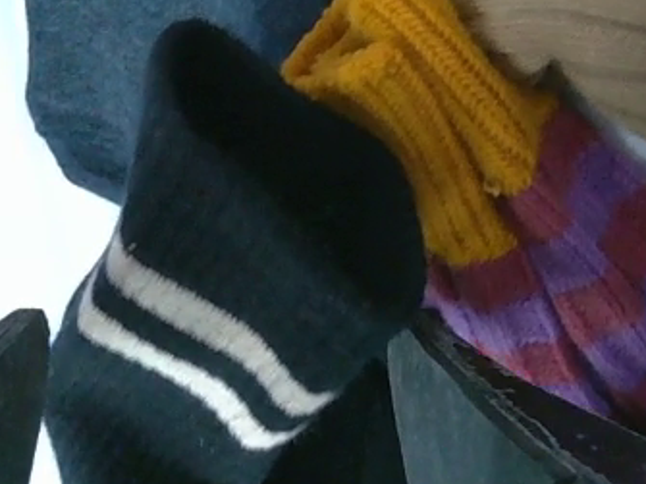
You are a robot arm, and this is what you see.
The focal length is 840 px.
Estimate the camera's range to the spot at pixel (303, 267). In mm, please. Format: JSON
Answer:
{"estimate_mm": 124}
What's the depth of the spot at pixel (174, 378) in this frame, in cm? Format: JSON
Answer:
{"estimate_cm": 14.4}
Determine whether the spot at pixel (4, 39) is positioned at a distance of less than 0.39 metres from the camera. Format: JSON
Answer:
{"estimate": false}
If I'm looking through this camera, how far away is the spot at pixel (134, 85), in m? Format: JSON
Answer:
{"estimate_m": 0.239}
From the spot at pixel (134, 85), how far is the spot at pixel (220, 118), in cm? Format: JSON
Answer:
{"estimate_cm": 12.2}
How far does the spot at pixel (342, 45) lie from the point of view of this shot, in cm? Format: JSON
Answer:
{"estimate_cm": 15.0}
